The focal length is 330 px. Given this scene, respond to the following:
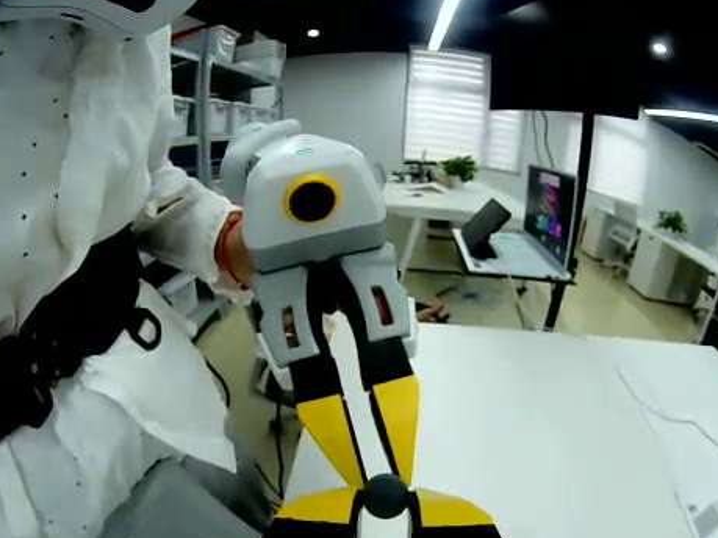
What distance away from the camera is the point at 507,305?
2384 millimetres

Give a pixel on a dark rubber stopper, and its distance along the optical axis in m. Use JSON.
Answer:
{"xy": [382, 494], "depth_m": 0.102}

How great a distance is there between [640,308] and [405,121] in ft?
11.685

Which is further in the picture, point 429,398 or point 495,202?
point 495,202

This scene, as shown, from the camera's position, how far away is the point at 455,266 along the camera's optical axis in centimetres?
300.9

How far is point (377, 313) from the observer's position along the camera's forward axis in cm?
17.0

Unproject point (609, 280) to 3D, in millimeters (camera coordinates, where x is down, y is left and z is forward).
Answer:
(-6, -2907, 3105)

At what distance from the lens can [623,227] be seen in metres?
3.152

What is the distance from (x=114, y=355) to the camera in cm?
17.0

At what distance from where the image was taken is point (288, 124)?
187mm

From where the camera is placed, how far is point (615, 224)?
3288mm

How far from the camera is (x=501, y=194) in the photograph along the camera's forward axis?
282.1 centimetres

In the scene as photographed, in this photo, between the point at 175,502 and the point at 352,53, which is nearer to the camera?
the point at 175,502

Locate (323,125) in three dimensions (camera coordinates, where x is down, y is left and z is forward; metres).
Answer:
(-1.950, 0.491, 4.190)

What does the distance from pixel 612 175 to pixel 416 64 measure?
122.25 inches

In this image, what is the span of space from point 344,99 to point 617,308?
4.004 metres

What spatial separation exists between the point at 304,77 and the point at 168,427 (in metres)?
4.732

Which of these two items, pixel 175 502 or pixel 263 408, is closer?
pixel 175 502
